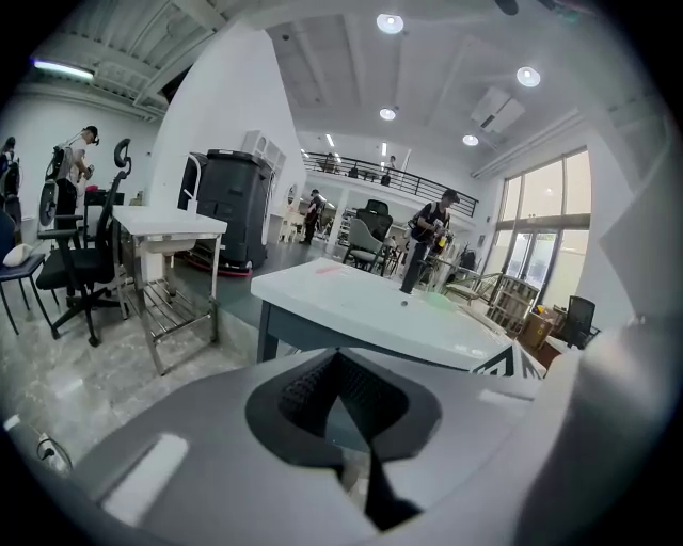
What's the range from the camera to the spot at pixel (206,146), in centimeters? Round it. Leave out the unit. 135
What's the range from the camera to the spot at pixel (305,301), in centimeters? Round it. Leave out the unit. 25
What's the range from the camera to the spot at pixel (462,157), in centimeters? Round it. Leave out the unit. 428
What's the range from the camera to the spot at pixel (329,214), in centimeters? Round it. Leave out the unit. 608
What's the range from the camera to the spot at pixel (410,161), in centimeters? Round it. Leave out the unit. 515
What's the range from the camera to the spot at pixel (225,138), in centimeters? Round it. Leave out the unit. 158
